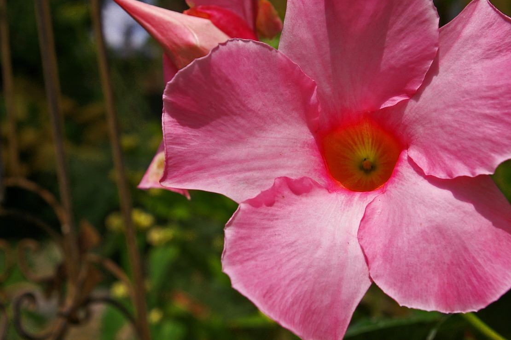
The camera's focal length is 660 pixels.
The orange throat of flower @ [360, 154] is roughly 0.016 m across.
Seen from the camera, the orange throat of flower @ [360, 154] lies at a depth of 0.140 m.
